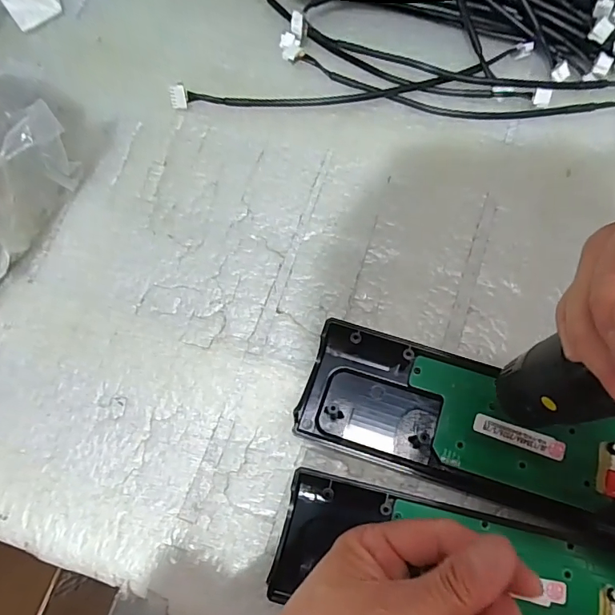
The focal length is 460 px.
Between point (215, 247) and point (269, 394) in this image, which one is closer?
point (269, 394)

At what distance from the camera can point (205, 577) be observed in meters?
0.239

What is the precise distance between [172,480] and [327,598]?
4.99 inches

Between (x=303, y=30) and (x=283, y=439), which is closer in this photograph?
(x=283, y=439)

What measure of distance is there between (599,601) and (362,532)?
0.437 feet

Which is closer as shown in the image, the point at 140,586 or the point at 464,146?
the point at 140,586

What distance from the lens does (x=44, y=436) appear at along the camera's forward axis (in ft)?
0.894

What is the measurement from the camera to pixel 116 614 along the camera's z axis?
96.2cm

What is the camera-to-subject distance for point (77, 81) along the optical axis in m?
0.365

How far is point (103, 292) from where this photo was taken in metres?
0.302

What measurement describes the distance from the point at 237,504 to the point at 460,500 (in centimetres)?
12.4

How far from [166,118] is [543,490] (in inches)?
13.20

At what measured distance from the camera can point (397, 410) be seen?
0.856 ft

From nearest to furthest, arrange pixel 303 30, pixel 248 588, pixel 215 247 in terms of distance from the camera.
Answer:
pixel 248 588
pixel 215 247
pixel 303 30

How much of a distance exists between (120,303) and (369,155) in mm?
188

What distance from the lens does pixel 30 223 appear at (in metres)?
0.308

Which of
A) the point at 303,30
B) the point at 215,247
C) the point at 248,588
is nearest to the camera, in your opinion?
the point at 248,588

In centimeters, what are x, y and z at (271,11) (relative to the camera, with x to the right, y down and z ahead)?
(-2.4, -21.4, 36.8)

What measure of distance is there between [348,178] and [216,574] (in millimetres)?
253

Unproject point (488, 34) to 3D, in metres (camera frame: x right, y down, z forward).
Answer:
(0.125, -0.185, 0.332)

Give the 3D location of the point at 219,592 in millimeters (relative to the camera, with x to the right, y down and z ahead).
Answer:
(-47, 152, 236)

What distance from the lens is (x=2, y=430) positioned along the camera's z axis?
0.911ft

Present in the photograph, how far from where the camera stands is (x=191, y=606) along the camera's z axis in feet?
0.776
